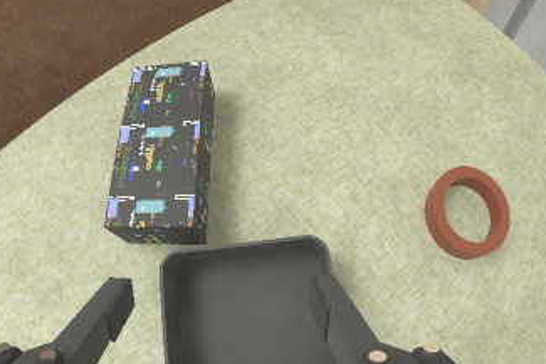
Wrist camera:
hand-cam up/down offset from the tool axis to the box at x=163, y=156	3.1 cm up
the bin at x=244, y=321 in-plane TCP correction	1.0 cm to the right; 12.7 cm down
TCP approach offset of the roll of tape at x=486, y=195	22.4 cm
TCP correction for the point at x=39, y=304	23.1 cm to the left; 13.5 cm down
